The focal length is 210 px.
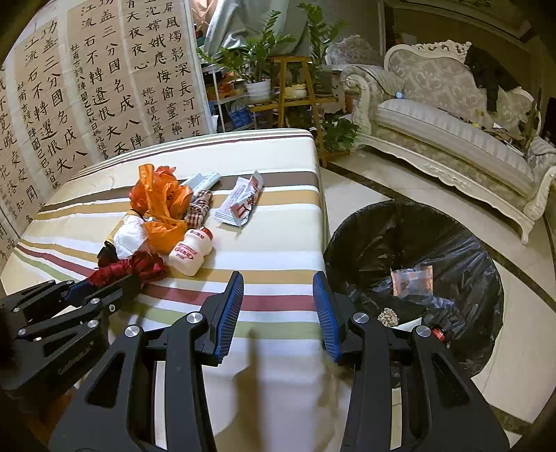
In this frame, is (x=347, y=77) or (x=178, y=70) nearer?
(x=178, y=70)

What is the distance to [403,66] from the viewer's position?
1.291m

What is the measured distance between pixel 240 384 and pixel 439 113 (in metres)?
1.651

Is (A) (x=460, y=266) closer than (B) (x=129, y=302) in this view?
No

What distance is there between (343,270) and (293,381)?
0.197m

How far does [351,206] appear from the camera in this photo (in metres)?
1.144

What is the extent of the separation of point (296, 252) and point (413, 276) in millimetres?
229

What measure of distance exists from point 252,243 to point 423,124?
55.48 inches

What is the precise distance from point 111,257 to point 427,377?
0.822 feet

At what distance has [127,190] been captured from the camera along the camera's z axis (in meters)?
0.285

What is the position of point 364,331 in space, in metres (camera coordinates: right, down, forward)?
(0.031, 0.038, 0.065)

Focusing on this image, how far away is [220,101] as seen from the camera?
117.3 cm

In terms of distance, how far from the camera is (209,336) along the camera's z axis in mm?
70

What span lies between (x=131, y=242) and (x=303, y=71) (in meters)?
1.252

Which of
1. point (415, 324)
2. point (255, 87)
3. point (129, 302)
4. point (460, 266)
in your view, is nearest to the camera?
point (129, 302)

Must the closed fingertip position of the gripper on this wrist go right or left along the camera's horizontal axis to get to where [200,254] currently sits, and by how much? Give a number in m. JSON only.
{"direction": "left", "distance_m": 0.061}

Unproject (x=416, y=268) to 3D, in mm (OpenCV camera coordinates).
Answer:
(217, 70, 285)

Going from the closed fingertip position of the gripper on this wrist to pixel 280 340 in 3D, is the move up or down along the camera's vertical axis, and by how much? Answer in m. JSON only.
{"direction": "down", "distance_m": 0.035}

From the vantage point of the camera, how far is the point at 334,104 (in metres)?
2.253

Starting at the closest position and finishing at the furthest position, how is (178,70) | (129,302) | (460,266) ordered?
1. (129,302)
2. (460,266)
3. (178,70)

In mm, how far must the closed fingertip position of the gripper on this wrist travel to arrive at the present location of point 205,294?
61

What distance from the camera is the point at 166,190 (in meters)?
0.178

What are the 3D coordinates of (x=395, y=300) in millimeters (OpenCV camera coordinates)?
(162, 105, 254)

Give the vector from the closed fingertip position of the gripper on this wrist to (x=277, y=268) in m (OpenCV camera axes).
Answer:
(-0.002, -0.003, 0.030)

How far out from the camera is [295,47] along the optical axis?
48.00 inches

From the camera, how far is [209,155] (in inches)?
12.75

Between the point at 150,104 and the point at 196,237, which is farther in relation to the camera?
the point at 150,104
